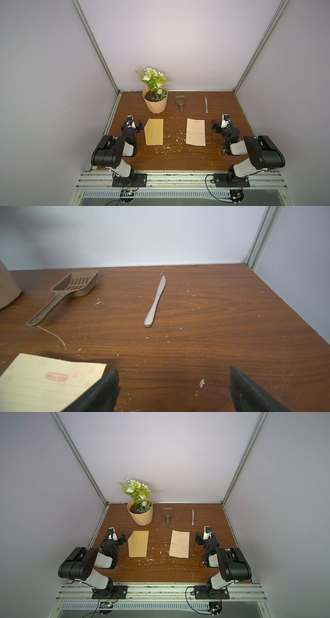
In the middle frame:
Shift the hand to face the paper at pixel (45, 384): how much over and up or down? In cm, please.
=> 19.0 cm to the left and 9.0 cm down
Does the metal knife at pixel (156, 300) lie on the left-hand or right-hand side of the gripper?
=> left
